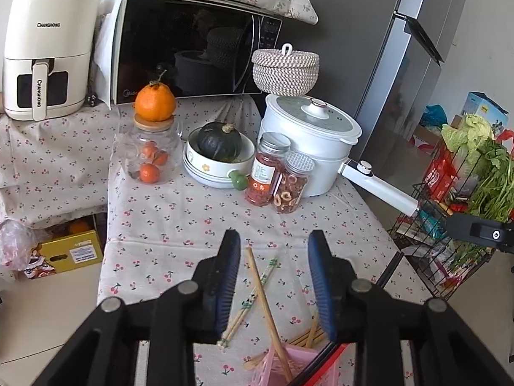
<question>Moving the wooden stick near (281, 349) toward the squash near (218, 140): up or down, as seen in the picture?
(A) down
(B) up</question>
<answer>B</answer>
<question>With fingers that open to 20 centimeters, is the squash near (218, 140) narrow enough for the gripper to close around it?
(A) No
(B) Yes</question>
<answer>B</answer>
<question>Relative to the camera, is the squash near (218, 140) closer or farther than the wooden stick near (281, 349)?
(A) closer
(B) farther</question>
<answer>B</answer>
